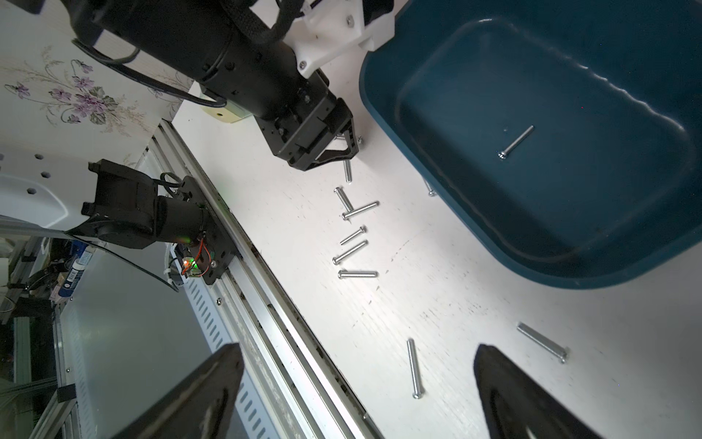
### Operator question: how far should I jog the arm left/right and up/down to center on the lone screw at (413, 368)? A rough figure will do.
Right: 54 mm; down: 123 mm.

### From the fingertips, how far forward (along the gripper axis) is the lone screw at (413, 368)? A rough figure will do.
79 mm.

